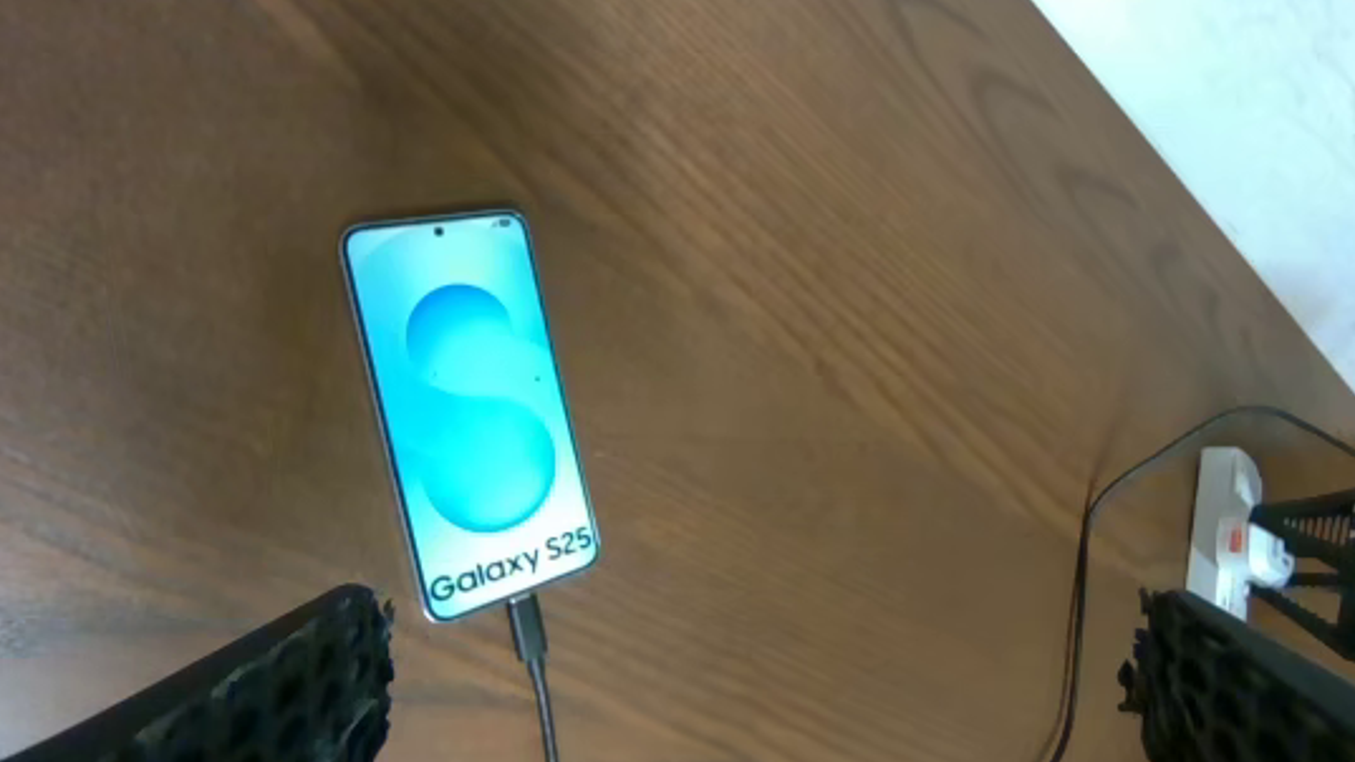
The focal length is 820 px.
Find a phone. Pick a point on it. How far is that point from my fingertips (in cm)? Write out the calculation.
Where the fingertips would meet: at (750, 637), depth ~ 9.5 cm
Phone: at (495, 510), depth ~ 30.9 cm
Ahead = object depth - fingertip depth = 30.9 - 9.5 = 21.4 cm
Right of the fingertips ~ -9.8 cm
Down from the fingertips ~ 2.8 cm
Distance = sqrt(ahead**2 + right**2 + down**2) = sqrt(21.4**2 + (-9.8)**2 + 2.8**2) = 23.7 cm
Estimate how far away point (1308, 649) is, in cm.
76.0
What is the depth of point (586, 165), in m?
0.356
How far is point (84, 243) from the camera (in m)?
0.247
